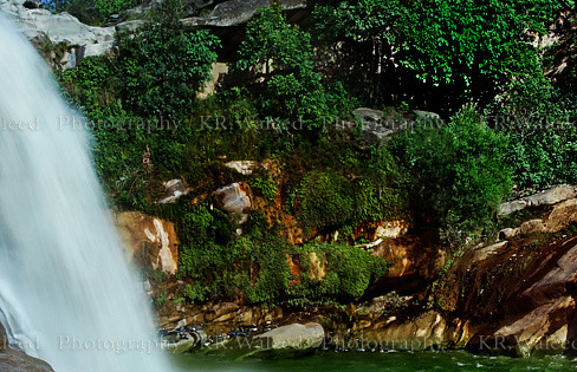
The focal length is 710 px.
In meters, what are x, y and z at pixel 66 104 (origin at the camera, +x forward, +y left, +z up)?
(15.05, 4.84, 1.77)

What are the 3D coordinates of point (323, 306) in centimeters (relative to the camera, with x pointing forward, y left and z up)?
(1393, -62, -226)

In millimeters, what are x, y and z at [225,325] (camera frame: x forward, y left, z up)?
(13734, 1224, -2631)

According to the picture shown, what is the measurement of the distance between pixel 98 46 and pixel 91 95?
2.07 m

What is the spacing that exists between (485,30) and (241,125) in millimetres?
6139

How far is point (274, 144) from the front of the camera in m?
15.3

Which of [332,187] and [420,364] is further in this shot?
[332,187]

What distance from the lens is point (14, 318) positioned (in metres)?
9.30

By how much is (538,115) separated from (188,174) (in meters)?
7.49

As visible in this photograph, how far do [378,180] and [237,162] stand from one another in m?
2.85

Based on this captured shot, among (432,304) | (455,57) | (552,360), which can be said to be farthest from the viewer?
(455,57)

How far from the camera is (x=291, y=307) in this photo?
45.7 ft

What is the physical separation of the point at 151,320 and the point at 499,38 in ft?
33.0

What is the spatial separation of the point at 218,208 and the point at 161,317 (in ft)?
7.91

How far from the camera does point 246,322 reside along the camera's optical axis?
1383 centimetres

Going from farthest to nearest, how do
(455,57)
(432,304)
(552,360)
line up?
1. (455,57)
2. (432,304)
3. (552,360)

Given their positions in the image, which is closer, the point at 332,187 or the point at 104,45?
the point at 332,187

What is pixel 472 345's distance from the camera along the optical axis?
12.5 meters

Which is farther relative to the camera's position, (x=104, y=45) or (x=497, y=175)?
(x=104, y=45)

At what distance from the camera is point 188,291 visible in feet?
45.1

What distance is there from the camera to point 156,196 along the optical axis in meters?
14.5

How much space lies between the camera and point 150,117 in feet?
51.8

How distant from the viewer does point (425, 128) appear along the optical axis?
1506cm
